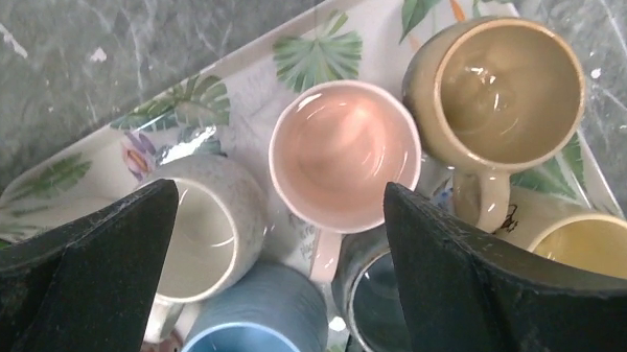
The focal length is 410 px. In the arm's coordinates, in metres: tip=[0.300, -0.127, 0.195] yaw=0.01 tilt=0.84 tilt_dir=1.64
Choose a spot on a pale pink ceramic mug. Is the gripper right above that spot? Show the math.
Pale pink ceramic mug: pixel (345, 140)
Where the gripper would land: (314, 158)
Error right in the picture ≈ 0.024 m
Error up in the picture ≈ 0.014 m
Picture right, in the arm's axes = (cos(yaw), sin(yaw)) = (cos(0.01), sin(0.01)) = (1.000, 0.010)
Picture up, in the arm's axes = (-sin(yaw), cos(yaw)) = (-0.010, 1.000)
Move = error right × picture right + error up × picture up = 0.024 × (1.000, 0.010) + 0.014 × (-0.010, 1.000) = (0.024, 0.014) m
Goal = tip + move = (0.300, -0.127) + (0.024, 0.014) = (0.324, -0.113) m
Distance to move = √(0.024² + 0.014²) = 0.028 m
Lined up (within 0.02 m)? 0.028 ≥ 0.02, so no
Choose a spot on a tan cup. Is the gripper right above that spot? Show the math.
Tan cup: pixel (494, 86)
Where the gripper would land: (314, 158)
Error right in the picture ≈ 0.134 m
Error up in the picture ≈ 0.055 m
Picture right, in the arm's axes = (cos(yaw), sin(yaw)) = (cos(0.01), sin(0.01)) = (1.000, 0.010)
Picture up, in the arm's axes = (-sin(yaw), cos(yaw)) = (-0.010, 1.000)
Move = error right × picture right + error up × picture up = 0.134 × (1.000, 0.010) + 0.055 × (-0.010, 1.000) = (0.133, 0.056) m
Goal = tip + move = (0.300, -0.127) + (0.133, 0.056) = (0.433, -0.071) m
Distance to move = √(0.133² + 0.056²) = 0.144 m
Lined up (within 0.02 m)? 0.144 ≥ 0.02, so no
